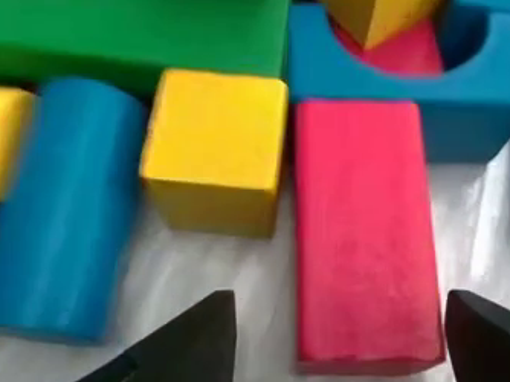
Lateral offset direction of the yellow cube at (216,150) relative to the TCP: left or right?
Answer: left
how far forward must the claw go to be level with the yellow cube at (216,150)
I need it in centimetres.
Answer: 1.4 centimetres
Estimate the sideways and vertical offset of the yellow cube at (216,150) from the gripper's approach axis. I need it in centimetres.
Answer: left 2.7 centimetres and up 3.4 centimetres
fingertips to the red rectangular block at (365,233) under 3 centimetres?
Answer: yes
